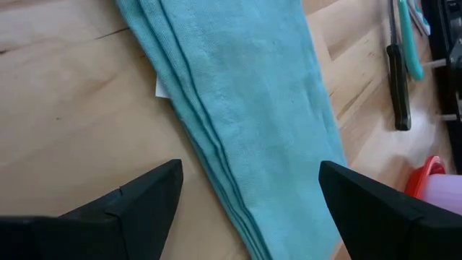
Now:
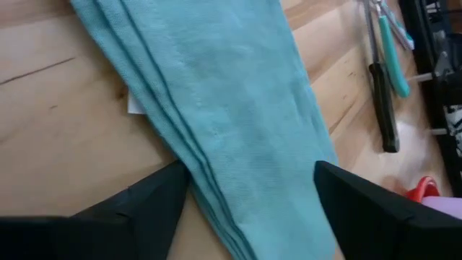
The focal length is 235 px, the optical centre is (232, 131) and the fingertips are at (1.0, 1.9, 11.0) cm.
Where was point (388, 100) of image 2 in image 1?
[403, 79]
